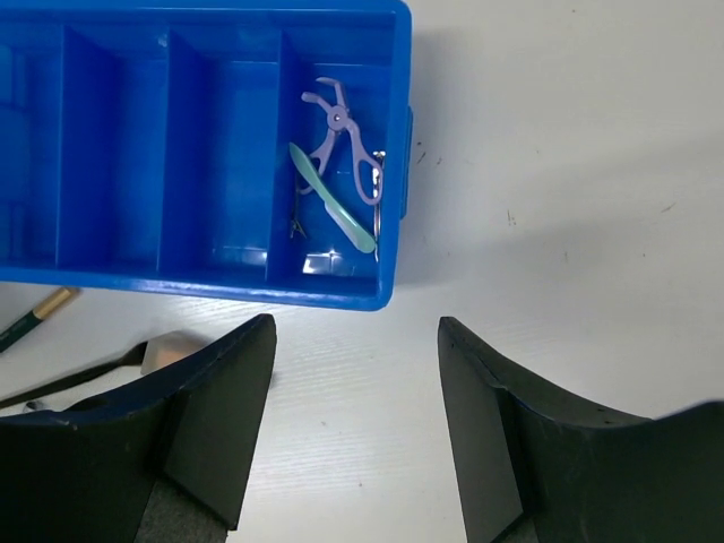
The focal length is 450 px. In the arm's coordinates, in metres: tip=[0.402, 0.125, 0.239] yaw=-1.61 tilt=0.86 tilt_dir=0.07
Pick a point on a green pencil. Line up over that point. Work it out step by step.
Green pencil: pixel (26, 327)
Going straight down, the gripper lands at: (390, 294)
Error right in the picture ≈ -0.332 m
Error up in the picture ≈ -0.041 m
Picture right, in the arm's axes = (cos(yaw), sin(yaw)) = (cos(-1.61), sin(-1.61)) = (-0.039, -0.999)
Picture up, in the arm's axes = (-sin(yaw), cos(yaw)) = (0.999, -0.039)
Move = error right × picture right + error up × picture up = -0.332 × (-0.039, -0.999) + (-0.041) × (0.999, -0.039) = (-0.028, 0.333) m
New position = tip + move = (0.402, 0.125) + (-0.028, 0.333) = (0.374, 0.458) m
Distance to move = √((-0.028)² + 0.333²) = 0.334 m
Lined up before moving (within 0.02 m)? 0.334 ≥ 0.02, so no
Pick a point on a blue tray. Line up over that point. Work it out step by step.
Blue tray: pixel (152, 115)
Going straight down, the gripper lands at: (390, 294)
Error right in the picture ≈ -0.213 m
Error up in the picture ≈ 0.144 m
Picture right, in the arm's axes = (cos(yaw), sin(yaw)) = (cos(-1.61), sin(-1.61)) = (-0.039, -0.999)
Picture up, in the arm's axes = (-sin(yaw), cos(yaw)) = (0.999, -0.039)
Move = error right × picture right + error up × picture up = -0.213 × (-0.039, -0.999) + 0.144 × (0.999, -0.039) = (0.152, 0.207) m
New position = tip + move = (0.402, 0.125) + (0.152, 0.207) = (0.554, 0.332) m
Distance to move = √(0.152² + 0.207²) = 0.257 m
Lined up before moving (within 0.02 m)? 0.257 ≥ 0.02, so no
